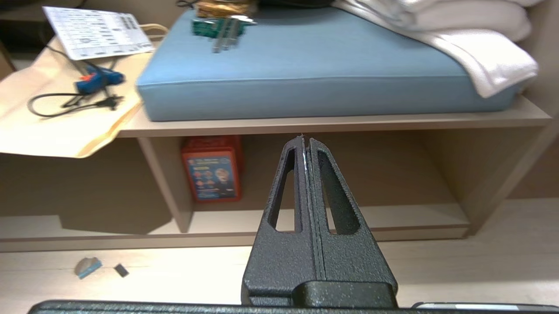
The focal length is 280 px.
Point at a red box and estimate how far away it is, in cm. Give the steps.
Pixel: (212, 170)
Opposite edges: (185, 170), (238, 168)
Apparent size = sqrt((238 - 185)**2 + (170 - 168)**2) = 53 px
Actual size ~ 14.1 cm
Distance = focal length * actual size / apparent size = 280 * 14.1 / 53 = 74.5 cm
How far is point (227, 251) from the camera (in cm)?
81.3
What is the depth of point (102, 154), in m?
0.996
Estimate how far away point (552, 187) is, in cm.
97.1
